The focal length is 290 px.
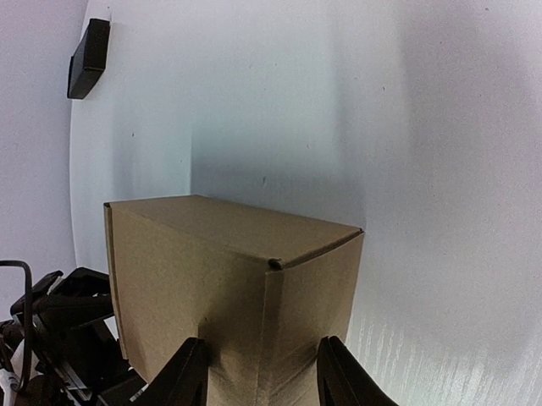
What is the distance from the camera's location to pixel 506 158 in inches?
2.95

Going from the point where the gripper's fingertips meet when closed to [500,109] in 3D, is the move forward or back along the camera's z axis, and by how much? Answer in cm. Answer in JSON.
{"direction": "back", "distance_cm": 1.9}

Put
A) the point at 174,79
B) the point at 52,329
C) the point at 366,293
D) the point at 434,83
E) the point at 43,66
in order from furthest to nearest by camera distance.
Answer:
the point at 43,66
the point at 174,79
the point at 52,329
the point at 366,293
the point at 434,83

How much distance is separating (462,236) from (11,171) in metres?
0.638

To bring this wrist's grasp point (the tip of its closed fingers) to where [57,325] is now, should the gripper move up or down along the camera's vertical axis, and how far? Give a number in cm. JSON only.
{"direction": "down", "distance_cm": 2.4}

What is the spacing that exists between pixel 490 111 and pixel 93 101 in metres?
0.444

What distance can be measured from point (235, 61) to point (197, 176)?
0.253 ft

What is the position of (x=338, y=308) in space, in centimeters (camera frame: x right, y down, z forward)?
(2.8, 4.1, 10.5)

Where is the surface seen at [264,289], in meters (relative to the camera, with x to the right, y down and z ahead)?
(0.000, 0.022, 0.072)

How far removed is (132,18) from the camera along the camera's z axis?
263 millimetres

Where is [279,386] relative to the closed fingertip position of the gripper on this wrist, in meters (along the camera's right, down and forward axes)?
(0.005, 0.005, -0.014)

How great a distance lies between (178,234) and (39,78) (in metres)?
0.600

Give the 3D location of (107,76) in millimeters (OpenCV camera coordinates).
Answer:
(-203, -164, 313)

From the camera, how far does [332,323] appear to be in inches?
4.04

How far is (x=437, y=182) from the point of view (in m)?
0.094

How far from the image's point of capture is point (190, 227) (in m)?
0.098

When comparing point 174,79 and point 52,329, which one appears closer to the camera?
point 52,329

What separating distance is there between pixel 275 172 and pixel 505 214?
0.104 metres

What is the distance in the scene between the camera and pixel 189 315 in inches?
3.73

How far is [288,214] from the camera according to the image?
13.8cm

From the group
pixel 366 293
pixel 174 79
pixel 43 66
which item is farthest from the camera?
pixel 43 66

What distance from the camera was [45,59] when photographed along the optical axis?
0.428 meters

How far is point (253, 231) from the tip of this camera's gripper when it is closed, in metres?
0.043

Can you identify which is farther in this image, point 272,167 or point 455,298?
point 272,167

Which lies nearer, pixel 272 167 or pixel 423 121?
pixel 423 121

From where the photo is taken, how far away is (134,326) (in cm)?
13.1

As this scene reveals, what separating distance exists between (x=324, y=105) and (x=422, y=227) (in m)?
0.066
